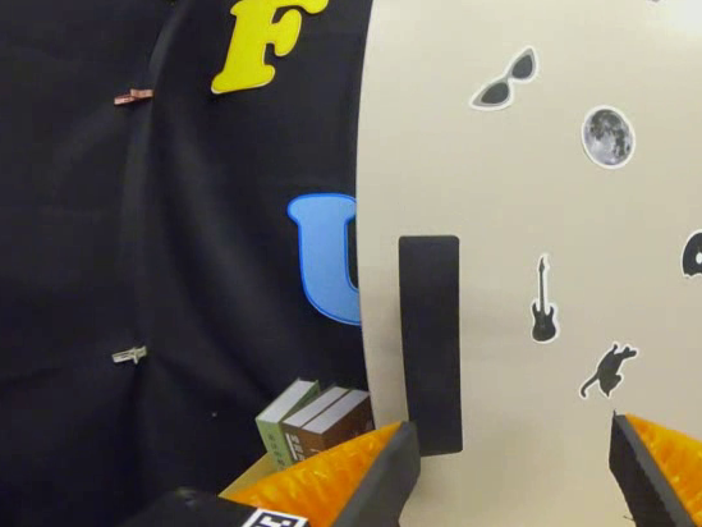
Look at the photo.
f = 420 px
| point (312, 443)/point (297, 28) farther from lens | Point (297, 28) |
| camera depth of point (257, 44) | 77.4cm |
| sensor-to-point (193, 206) distance | 81.9cm |
| point (241, 335) camera distance | 81.8cm |
| point (342, 166) distance to camera | 74.3cm |
| depth reading for point (331, 374) | 78.9cm |
